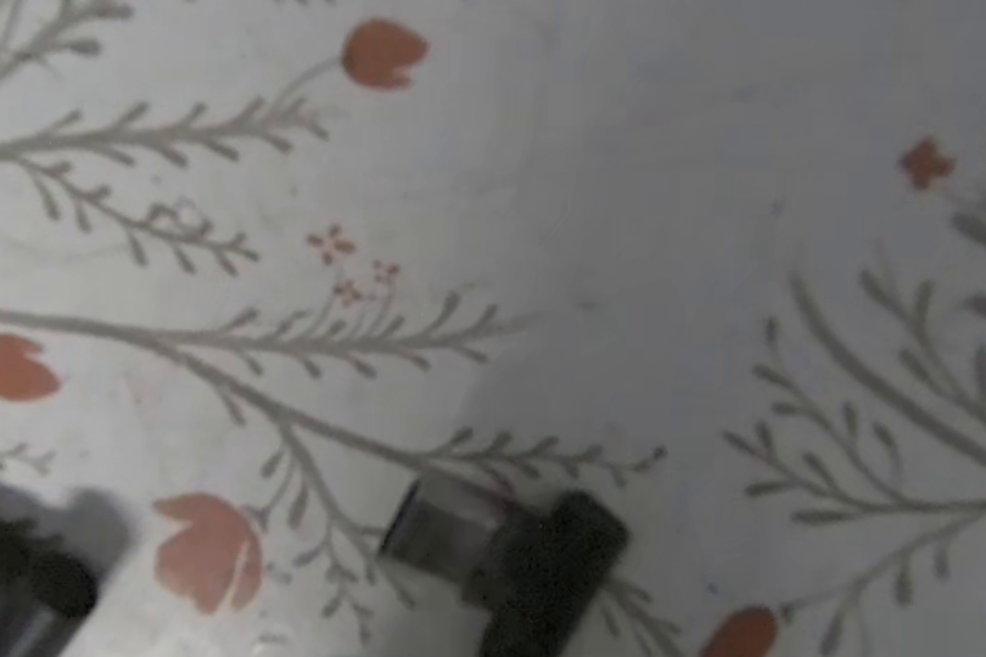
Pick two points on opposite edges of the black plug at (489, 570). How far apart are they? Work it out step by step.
Physical span ≈ 2.0 cm
Endpoints: (395, 513), (579, 624)
Span in pixels = sqrt((579 - 395)^2 + (624 - 513)^2) = 215 px
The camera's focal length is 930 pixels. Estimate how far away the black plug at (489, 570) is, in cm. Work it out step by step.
Depth = focal length * physical span / span in pixels = 930 * 2.0 / 215 = 8.7 cm
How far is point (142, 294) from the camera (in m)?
0.09
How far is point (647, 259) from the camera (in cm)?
8.3
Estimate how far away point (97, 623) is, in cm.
9.3
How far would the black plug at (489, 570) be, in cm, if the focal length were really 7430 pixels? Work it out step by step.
Depth = focal length * physical span / span in pixels = 7430 * 2.0 / 215 = 69.1 cm
